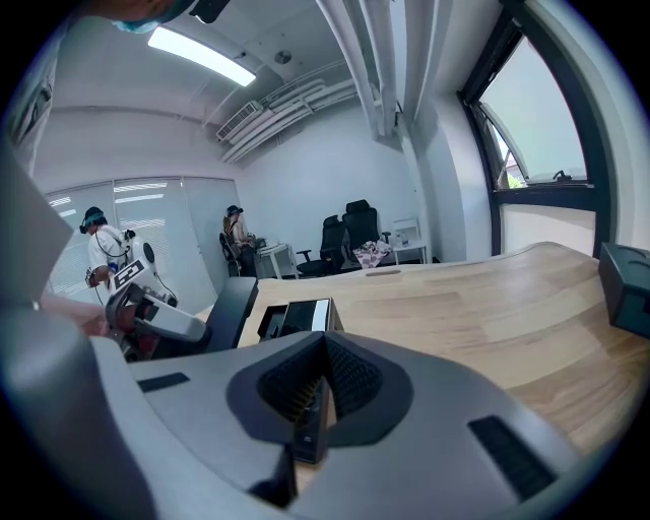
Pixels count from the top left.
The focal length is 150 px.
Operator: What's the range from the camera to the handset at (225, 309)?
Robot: 171mm
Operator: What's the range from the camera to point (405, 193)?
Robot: 1976mm
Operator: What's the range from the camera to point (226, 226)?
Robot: 2135mm
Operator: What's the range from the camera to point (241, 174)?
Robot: 2867mm
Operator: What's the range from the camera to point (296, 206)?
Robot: 2628mm
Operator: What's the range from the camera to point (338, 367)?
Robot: 85mm
